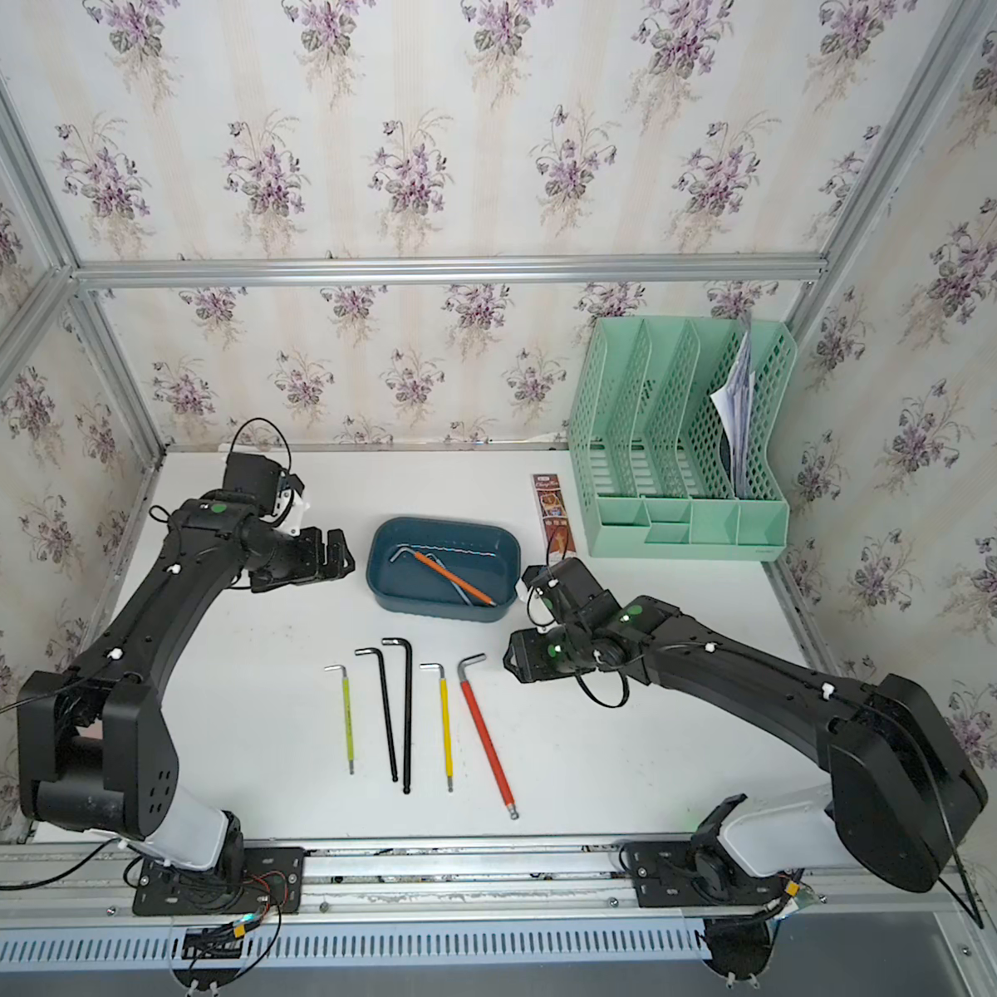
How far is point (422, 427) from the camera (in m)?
1.243
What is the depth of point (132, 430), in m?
1.191
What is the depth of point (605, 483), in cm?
116.1
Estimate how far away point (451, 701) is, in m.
0.896
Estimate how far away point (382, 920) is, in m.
0.735
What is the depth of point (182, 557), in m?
0.553
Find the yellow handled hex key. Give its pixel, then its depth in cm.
(444, 694), 90.2 cm
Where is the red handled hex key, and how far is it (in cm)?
(488, 748), 84.8 cm
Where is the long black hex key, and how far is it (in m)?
(410, 645), 0.945 m
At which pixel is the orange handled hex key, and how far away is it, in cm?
(419, 555), 105.0 cm
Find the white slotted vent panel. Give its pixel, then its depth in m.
(646, 936), 0.716 m
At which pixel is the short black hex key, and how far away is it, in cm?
(376, 651), 94.5 cm
